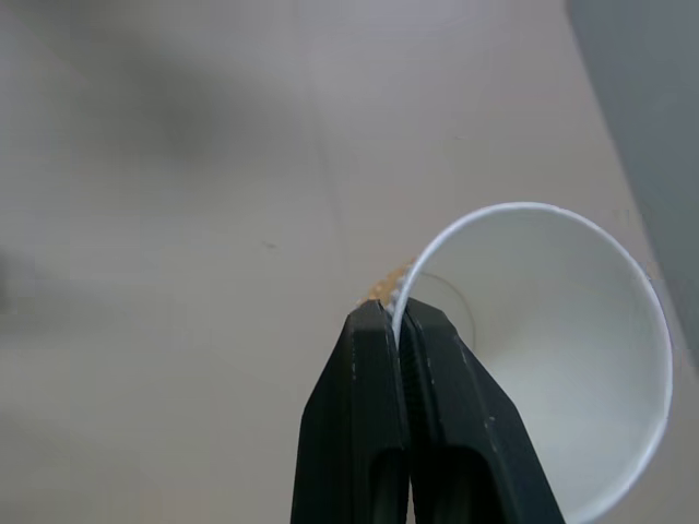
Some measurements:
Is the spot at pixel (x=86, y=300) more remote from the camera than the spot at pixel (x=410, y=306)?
Yes.
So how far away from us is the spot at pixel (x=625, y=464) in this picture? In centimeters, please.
9.0
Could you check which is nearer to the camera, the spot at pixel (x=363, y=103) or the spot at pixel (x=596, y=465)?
spot at pixel (x=596, y=465)
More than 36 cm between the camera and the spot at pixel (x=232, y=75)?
No.
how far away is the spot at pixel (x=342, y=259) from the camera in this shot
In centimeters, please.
28.4
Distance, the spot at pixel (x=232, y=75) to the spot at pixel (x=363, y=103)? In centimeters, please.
10.1
